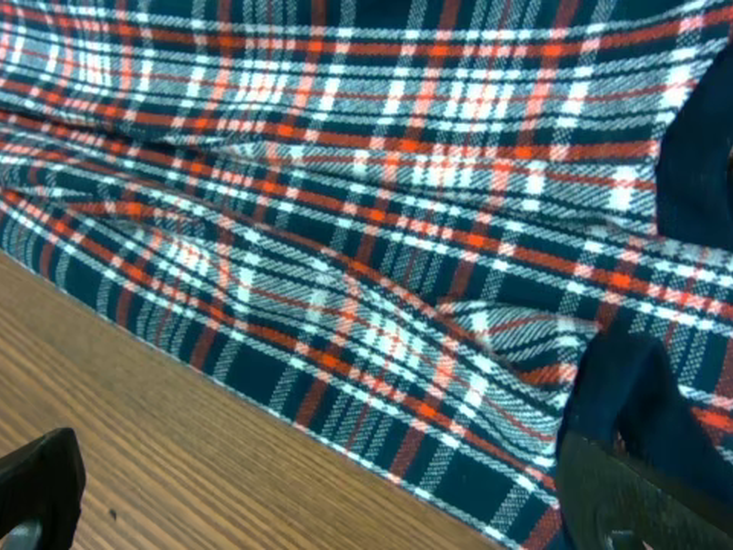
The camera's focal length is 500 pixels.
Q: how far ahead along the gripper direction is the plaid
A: 0.13m
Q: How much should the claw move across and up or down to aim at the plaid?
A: left by 0.00m and up by 0.02m
